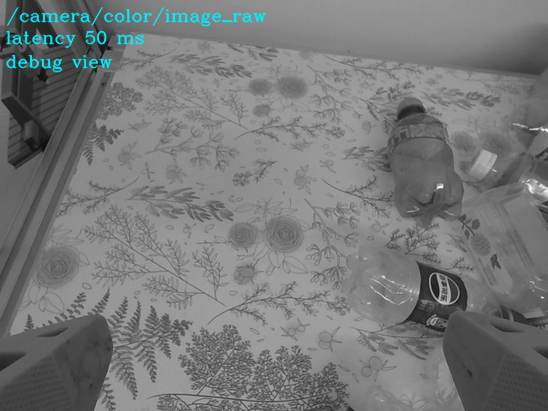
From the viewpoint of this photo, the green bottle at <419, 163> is 32 centimeters away.
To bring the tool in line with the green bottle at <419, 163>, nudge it right.
